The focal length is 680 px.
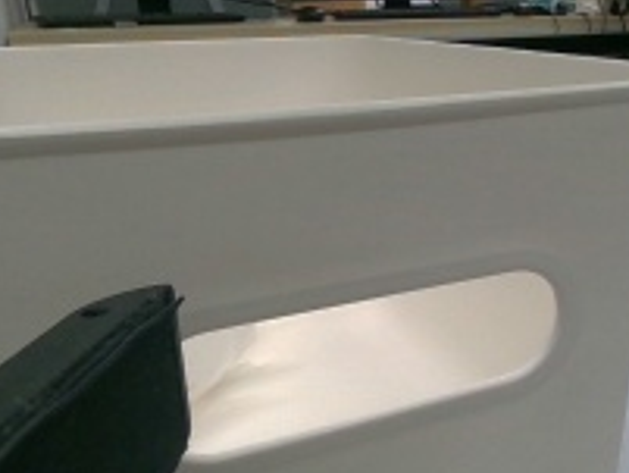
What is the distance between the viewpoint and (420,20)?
1640 millimetres

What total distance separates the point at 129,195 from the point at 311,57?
26.9cm

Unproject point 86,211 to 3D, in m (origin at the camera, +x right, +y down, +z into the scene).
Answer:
(-0.033, -0.004, 0.110)

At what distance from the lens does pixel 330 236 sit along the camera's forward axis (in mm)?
122

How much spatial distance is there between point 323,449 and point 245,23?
1554 millimetres

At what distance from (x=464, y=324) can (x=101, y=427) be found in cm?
22.7

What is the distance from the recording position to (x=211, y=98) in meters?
0.358

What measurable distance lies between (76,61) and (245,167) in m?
0.254

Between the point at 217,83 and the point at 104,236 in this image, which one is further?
the point at 217,83

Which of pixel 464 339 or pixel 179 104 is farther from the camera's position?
pixel 179 104

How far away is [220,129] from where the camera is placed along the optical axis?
0.362 ft

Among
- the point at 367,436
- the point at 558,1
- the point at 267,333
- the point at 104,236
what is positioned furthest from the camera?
the point at 558,1

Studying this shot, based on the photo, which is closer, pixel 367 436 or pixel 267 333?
pixel 367 436

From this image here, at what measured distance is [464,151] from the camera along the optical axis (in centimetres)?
12.5

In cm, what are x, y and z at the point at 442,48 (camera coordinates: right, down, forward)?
(5.2, -7.5, 27.1)

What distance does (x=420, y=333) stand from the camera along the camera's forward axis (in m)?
0.321

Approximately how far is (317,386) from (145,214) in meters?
0.200

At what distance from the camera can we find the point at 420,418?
141mm

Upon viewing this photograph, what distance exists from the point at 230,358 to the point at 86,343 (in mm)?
261

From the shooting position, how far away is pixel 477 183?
0.128 meters

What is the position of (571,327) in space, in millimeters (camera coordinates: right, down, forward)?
(58, 21, 147)

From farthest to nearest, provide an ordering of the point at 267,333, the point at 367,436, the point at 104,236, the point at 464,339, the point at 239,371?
the point at 267,333
the point at 239,371
the point at 464,339
the point at 367,436
the point at 104,236

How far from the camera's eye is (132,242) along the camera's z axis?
11.3 centimetres
